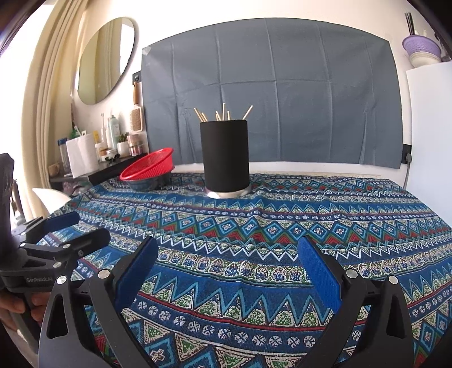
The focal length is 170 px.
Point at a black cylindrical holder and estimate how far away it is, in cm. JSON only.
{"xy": [223, 138], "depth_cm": 34.2}
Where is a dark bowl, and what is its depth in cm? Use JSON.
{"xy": [148, 184], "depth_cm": 43.6}
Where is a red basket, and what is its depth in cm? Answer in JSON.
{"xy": [156, 164], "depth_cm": 41.0}
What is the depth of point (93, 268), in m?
0.170
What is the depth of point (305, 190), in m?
0.386
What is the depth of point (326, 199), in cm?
32.2
